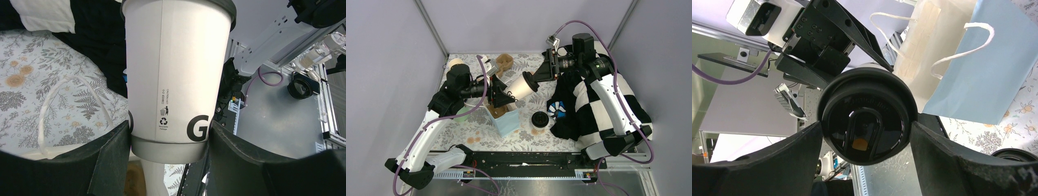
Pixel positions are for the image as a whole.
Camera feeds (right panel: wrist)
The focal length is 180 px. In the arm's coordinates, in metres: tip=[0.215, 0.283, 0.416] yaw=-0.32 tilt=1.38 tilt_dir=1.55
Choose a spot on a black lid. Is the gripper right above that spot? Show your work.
Black lid: pixel (868, 116)
Going straight down, the gripper lands at: (865, 121)
Offset right in the image ≈ 0.011 m
Offset up in the image ≈ 0.002 m
Image right, in the arm's axes = (cos(yaw), sin(yaw)) = (cos(-0.32), sin(-0.32)) = (0.949, -0.315)
Image up, in the arm's axes = (-sin(yaw), cos(yaw)) = (0.315, 0.949)
Move = offset right · image right + offset up · image up = 0.011 · (0.949, -0.315) + 0.002 · (0.315, 0.949) = (0.011, -0.002) m
Target = tip + move = (0.215, 0.283) + (0.011, -0.002) = (0.226, 0.281) m
Length of the move = √(0.011² + (-0.002)²) = 0.011 m
Lined up (within 0.02 m)? 0.011 < 0.02, so yes
